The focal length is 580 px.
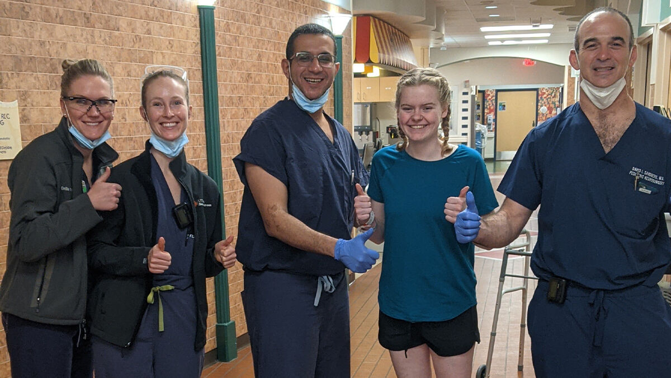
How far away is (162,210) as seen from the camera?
79.9 inches

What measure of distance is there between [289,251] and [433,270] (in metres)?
0.52

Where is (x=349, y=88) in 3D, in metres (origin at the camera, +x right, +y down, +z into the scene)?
(0.15, -1.04, 6.04)

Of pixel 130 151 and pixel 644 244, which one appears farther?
pixel 130 151

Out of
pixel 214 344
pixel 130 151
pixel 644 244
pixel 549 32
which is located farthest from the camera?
pixel 549 32

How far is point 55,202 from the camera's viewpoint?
1.97 metres

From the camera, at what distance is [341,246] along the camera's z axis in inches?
76.2

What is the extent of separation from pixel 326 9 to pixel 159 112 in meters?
3.65

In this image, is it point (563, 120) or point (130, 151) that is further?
point (130, 151)

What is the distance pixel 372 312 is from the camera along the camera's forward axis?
5195mm

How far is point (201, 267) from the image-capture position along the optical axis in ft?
6.88

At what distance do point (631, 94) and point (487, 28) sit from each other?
17.9ft

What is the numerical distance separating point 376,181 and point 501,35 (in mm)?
12859

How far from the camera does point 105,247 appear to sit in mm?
1999

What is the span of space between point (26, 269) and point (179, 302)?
534 mm

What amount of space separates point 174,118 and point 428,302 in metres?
1.12

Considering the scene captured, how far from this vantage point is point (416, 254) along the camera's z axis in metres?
2.08

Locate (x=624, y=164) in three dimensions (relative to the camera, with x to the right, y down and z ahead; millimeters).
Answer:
(926, -79, 1868)

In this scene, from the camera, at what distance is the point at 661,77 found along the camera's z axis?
5.42 metres

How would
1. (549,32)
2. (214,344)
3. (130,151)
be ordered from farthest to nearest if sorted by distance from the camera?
(549,32)
(214,344)
(130,151)

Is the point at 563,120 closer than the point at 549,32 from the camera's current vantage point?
Yes

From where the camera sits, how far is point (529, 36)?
14328 millimetres

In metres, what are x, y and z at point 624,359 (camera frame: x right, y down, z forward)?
(0.91, 0.53, 1.83)
